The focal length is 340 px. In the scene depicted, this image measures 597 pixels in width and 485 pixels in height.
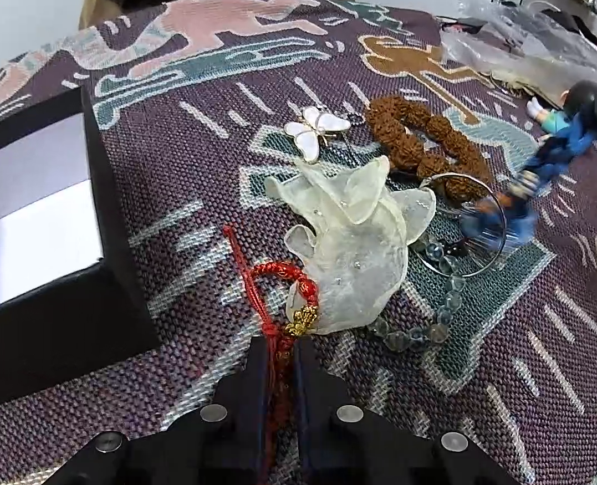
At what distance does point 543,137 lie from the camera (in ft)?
0.929

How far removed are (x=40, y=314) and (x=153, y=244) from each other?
0.256ft

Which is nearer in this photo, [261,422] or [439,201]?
[261,422]

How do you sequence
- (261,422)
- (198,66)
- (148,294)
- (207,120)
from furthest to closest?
(198,66) > (207,120) > (148,294) > (261,422)

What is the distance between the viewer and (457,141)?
21.5cm

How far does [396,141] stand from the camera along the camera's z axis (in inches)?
7.22

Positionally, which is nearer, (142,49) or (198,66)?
(198,66)

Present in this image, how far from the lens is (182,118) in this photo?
21.4cm

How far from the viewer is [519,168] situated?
0.234 meters

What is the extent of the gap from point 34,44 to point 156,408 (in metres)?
1.484

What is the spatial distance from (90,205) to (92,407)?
0.349ft

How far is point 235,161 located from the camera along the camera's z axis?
7.54 inches

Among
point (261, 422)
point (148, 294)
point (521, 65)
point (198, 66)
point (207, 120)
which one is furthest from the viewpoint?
point (521, 65)

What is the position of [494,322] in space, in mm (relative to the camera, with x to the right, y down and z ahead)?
(97, 38, 146)

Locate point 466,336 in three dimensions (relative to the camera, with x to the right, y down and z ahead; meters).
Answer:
(0.078, 0.042, 0.140)

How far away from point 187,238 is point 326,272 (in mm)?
68

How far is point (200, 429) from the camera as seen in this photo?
0.068 metres

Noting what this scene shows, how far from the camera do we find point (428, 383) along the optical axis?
0.127m

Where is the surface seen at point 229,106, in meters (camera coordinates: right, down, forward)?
(-0.048, -0.098, 0.227)

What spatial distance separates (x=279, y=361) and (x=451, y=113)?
258mm

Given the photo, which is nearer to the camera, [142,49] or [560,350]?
[560,350]

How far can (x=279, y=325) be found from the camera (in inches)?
5.31

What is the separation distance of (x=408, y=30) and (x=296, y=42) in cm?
20.7
